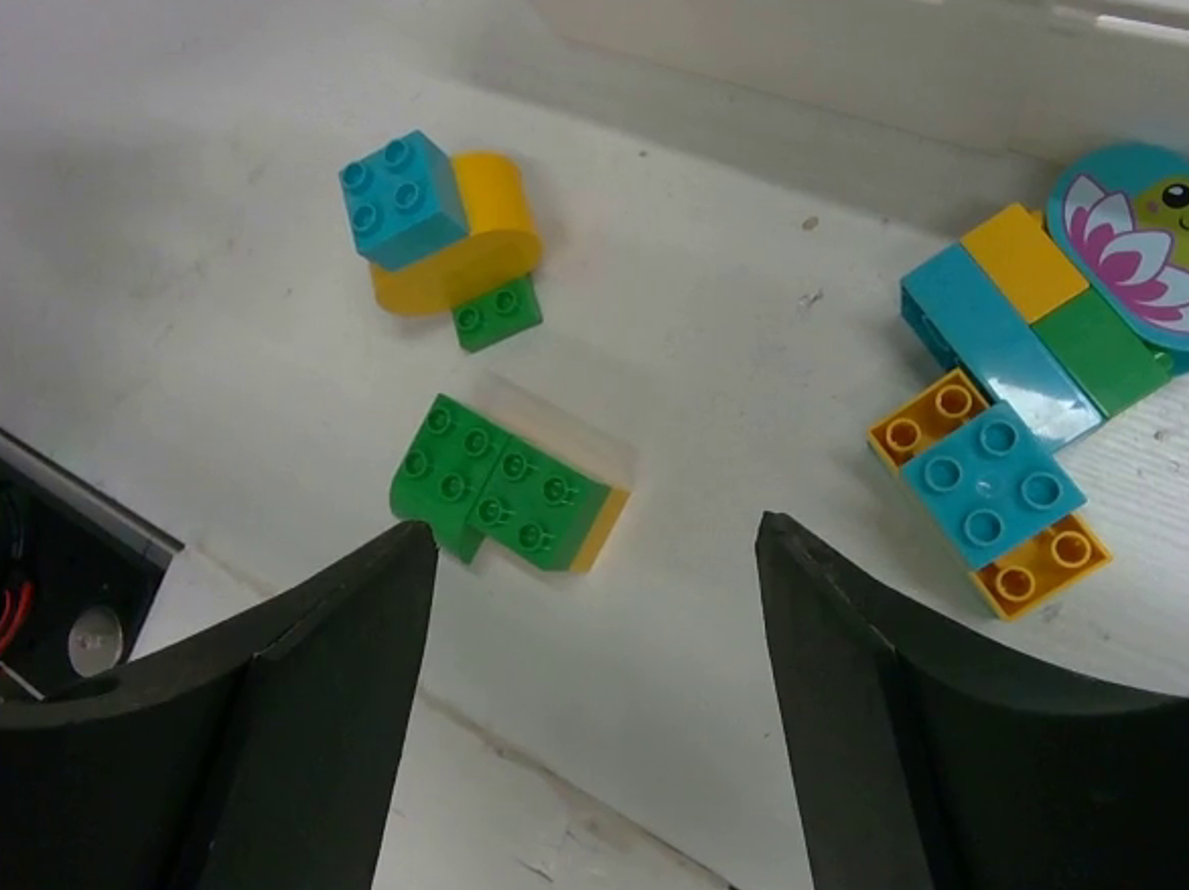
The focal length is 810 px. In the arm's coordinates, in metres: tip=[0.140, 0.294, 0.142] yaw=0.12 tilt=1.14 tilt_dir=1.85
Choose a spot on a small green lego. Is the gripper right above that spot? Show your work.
Small green lego: at (449, 461)
Going straight down, the gripper lands at: (733, 574)
Gap right in the image ~ -0.083 m
Gap up in the image ~ 0.036 m
Image right, in the arm's axes = (cos(yaw), sin(yaw)) = (cos(0.12), sin(0.12)) = (0.993, 0.120)
Image up, in the arm's axes = (-sin(yaw), cos(yaw)) = (-0.120, 0.993)
Move = gap right * image right + gap up * image up = -0.083 * (0.993, 0.120) + 0.036 * (-0.120, 0.993) = (-0.087, 0.026) m
New position = tip + move = (0.140, 0.294) + (-0.087, 0.026) = (0.053, 0.320) m
Length of the move = sqrt((-0.087)**2 + 0.026**2) = 0.091 m
Lined up (within 0.02 m)? 0.091 >= 0.02, so no
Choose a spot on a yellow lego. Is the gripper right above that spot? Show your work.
Yellow lego: at (1013, 252)
Going straight down, the gripper lands at: (733, 574)
Gap right in the image ~ 0.089 m
Gap up in the image ~ 0.082 m
Image right, in the arm's axes = (cos(yaw), sin(yaw)) = (cos(0.12), sin(0.12)) = (0.993, 0.120)
Image up, in the arm's axes = (-sin(yaw), cos(yaw)) = (-0.120, 0.993)
Move = gap right * image right + gap up * image up = 0.089 * (0.993, 0.120) + 0.082 * (-0.120, 0.993) = (0.079, 0.092) m
New position = tip + move = (0.140, 0.294) + (0.079, 0.092) = (0.219, 0.386) m
Length of the move = sqrt(0.079**2 + 0.092**2) = 0.121 m
Lined up (within 0.02 m)? 0.121 >= 0.02, so no
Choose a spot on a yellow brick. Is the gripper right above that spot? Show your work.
Yellow brick: at (1068, 552)
Going straight down, the gripper lands at: (733, 574)
Gap right in the image ~ 0.094 m
Gap up in the image ~ 0.000 m
Image right, in the arm's axes = (cos(yaw), sin(yaw)) = (cos(0.12), sin(0.12)) = (0.993, 0.120)
Image up, in the arm's axes = (-sin(yaw), cos(yaw)) = (-0.120, 0.993)
Move = gap right * image right + gap up * image up = 0.094 * (0.993, 0.120) + 0.000 * (-0.120, 0.993) = (0.093, 0.011) m
New position = tip + move = (0.140, 0.294) + (0.093, 0.011) = (0.233, 0.305) m
Length of the move = sqrt(0.093**2 + 0.011**2) = 0.094 m
Lined up (within 0.02 m)? 0.094 >= 0.02, so no
